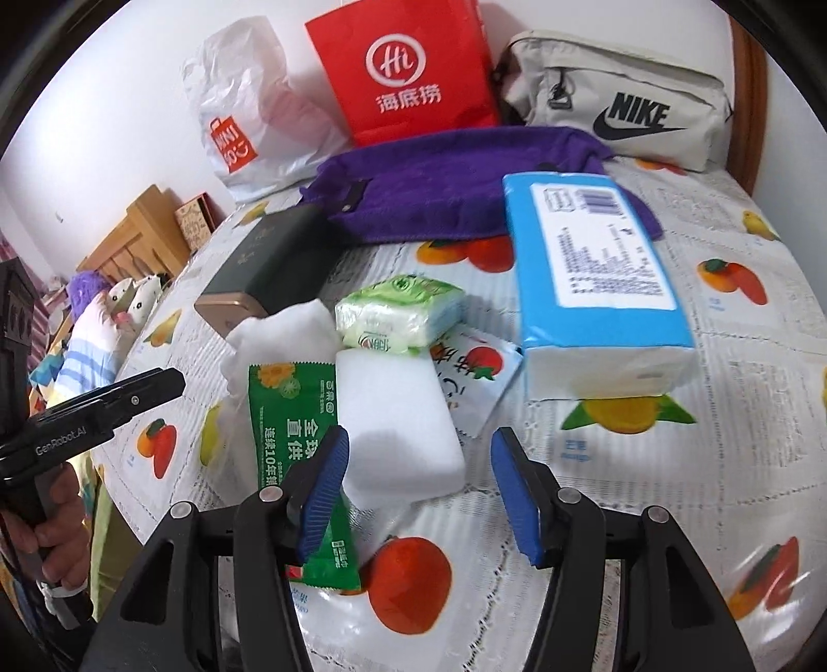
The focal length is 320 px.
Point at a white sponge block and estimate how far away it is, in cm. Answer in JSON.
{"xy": [406, 453], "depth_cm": 13.9}
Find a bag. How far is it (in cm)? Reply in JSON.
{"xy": [414, 92], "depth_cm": 33.7}
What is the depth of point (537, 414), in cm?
16.4
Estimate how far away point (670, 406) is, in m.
0.143
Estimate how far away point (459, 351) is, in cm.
19.3
